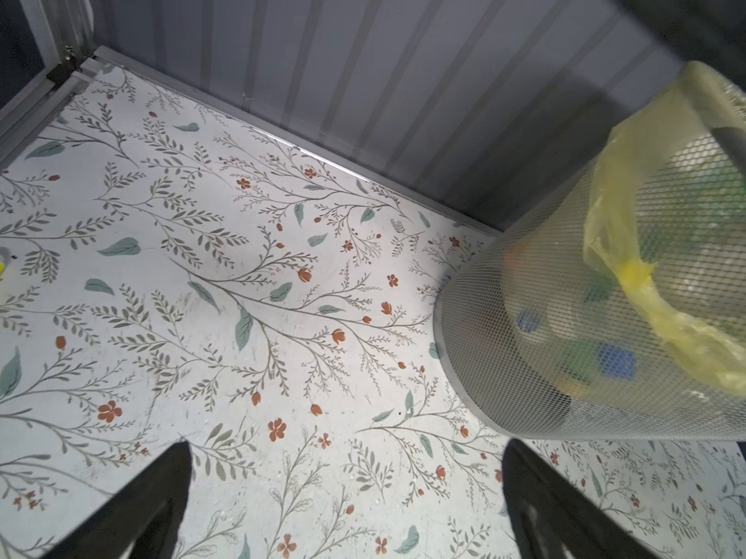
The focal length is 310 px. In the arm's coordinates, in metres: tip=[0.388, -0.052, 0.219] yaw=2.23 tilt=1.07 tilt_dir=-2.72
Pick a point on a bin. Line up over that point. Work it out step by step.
Bin: pixel (528, 338)
Where the gripper would land: (247, 474)
Error right in the picture ~ 0.220 m
Error up in the picture ~ 0.100 m
Picture right, in the arm's axes = (cos(yaw), sin(yaw)) = (cos(2.23), sin(2.23)) = (-0.612, 0.790)
Picture up, in the arm's axes = (-sin(yaw), cos(yaw)) = (-0.790, -0.612)
Move = error right * picture right + error up * picture up = 0.220 * (-0.612, 0.790) + 0.100 * (-0.790, -0.612) = (-0.214, 0.113) m
New position = tip + move = (0.388, -0.052) + (-0.214, 0.113) = (0.174, 0.061) m
Length of the move = sqrt((-0.214)**2 + 0.113**2) = 0.242 m
Lined up to begin with (within 0.02 m)? 0.242 >= 0.02, so no
